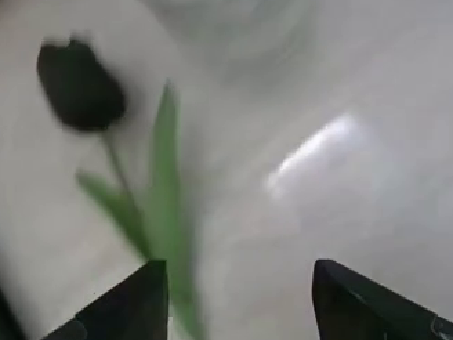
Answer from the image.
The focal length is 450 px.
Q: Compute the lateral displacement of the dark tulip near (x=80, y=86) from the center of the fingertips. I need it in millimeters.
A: left by 63 mm
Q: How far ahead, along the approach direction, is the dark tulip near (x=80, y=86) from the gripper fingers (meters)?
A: 0.108 m
